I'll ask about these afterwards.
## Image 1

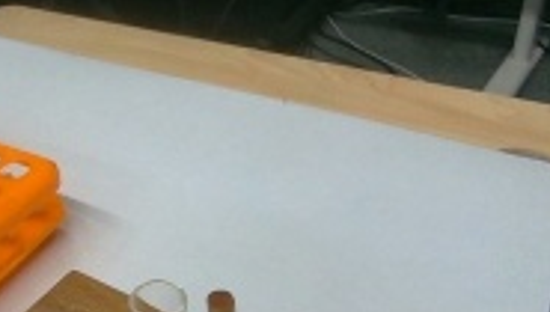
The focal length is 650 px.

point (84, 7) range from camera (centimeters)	169.6
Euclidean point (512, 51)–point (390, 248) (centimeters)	151.7
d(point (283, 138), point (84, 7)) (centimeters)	142.6
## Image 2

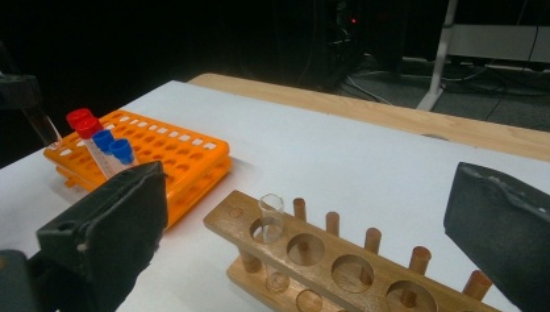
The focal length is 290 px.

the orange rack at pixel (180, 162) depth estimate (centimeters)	32.3
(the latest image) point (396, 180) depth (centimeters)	32.1
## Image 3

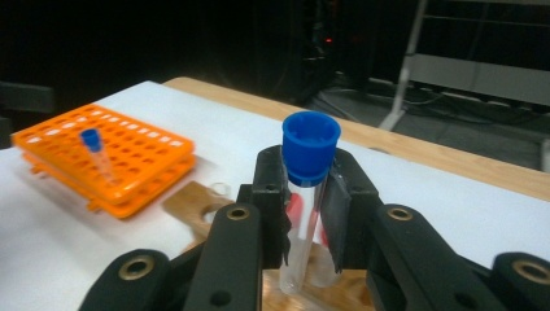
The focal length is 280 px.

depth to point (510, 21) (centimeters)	142.4
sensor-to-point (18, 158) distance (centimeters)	43.0
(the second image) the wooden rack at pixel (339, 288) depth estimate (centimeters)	15.1
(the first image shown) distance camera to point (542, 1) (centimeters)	165.3
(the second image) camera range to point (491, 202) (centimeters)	6.8
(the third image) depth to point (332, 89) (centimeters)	209.1
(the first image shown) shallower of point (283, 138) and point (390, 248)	point (390, 248)
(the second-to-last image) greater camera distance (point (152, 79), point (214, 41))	point (214, 41)
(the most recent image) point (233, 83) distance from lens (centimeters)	181.5
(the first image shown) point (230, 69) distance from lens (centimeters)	54.2
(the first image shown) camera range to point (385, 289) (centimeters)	31.4
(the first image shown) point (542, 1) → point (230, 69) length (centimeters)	131.5
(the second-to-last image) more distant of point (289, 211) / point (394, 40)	point (394, 40)
